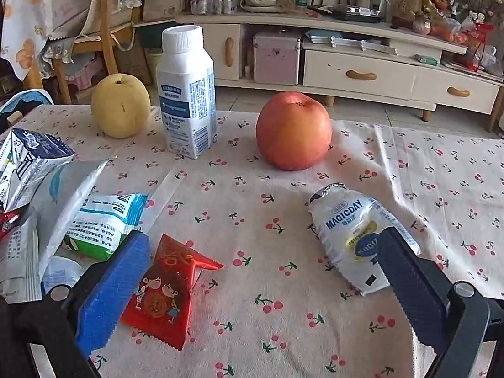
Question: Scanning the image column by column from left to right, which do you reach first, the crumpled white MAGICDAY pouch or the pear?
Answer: The pear

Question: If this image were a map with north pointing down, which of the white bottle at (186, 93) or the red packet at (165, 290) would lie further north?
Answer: The red packet

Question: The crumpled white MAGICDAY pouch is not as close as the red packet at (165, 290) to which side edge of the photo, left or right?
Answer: Left

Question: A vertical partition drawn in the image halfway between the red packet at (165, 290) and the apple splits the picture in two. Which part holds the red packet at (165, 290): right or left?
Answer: Left

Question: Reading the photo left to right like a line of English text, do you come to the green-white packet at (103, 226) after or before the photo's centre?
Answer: Before

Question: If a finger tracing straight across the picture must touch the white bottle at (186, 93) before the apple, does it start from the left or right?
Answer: Left

